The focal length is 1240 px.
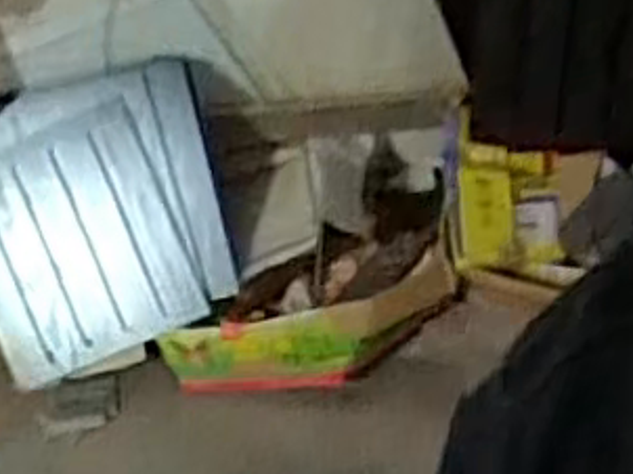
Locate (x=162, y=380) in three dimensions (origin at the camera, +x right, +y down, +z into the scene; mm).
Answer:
(-211, 198, 1719)

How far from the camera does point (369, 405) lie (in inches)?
66.89

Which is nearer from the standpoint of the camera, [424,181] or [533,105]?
[533,105]

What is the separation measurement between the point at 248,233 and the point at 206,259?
0.07 m

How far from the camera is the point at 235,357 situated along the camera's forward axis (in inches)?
65.30

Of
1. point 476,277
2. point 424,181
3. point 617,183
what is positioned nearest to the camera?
point 617,183

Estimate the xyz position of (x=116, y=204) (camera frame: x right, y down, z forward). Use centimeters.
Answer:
(-27.2, -4.4, 171.1)

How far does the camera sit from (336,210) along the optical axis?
5.773ft

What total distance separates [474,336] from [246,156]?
428mm

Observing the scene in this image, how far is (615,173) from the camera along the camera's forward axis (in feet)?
4.92

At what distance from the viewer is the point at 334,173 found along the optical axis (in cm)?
173.4

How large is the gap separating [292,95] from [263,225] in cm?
26.8

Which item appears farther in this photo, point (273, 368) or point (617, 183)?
point (273, 368)

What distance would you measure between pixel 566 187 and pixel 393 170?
32.3 cm

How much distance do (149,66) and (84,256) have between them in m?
0.28

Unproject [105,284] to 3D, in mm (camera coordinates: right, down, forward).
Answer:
(-286, 64, 1705)

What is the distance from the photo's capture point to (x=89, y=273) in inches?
67.12

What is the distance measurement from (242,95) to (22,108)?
1.001ft

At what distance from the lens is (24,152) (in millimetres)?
1748

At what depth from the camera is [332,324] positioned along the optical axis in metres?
1.60

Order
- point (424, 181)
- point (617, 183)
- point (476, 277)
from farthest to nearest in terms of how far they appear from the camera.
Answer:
point (424, 181) > point (476, 277) > point (617, 183)

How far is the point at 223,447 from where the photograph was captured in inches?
66.73

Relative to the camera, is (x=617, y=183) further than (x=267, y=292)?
No
